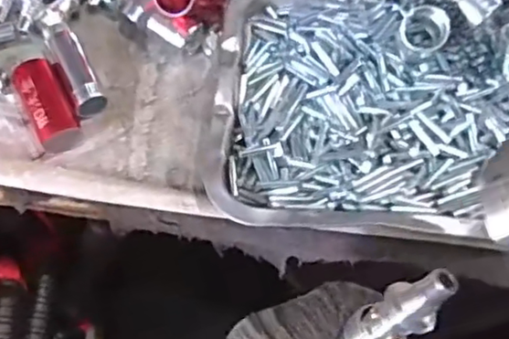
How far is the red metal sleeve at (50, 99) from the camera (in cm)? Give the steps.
Edge pixels: (27, 59), (69, 150)
Physical span ~ 6.8 cm
Apparent span = sqrt((69 - 27)**2 + (150 - 59)**2) = 100 px
Focal length ~ 600 px
Distance from the camera = focal length * physical span / apparent span = 600 * 6.8 / 100 = 40.8 cm
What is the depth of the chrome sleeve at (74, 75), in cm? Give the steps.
Edge pixels: (54, 23), (95, 116)
Physical span ~ 7.2 cm
Apparent span = sqrt((95 - 54)**2 + (116 - 23)**2) = 102 px
Distance from the camera = focal length * physical span / apparent span = 600 * 7.2 / 102 = 42.4 cm
